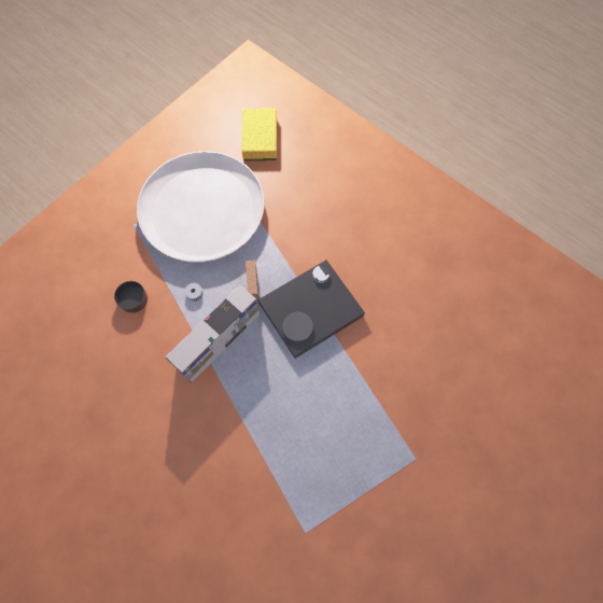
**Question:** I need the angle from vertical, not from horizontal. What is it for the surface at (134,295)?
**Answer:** 90°.

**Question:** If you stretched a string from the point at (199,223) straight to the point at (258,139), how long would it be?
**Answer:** 20.1 cm.

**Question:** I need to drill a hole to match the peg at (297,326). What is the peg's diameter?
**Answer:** 5.1 cm.

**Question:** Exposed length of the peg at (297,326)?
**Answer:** 0.8 cm.

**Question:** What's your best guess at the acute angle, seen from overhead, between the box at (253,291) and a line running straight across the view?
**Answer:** 84°.

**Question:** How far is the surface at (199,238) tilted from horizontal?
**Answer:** 0°.

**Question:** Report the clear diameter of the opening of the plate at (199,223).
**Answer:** 22.8 cm.

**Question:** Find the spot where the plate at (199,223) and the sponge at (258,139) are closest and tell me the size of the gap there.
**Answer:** 2.0 cm.

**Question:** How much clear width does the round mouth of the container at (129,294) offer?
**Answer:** 5.0 cm.

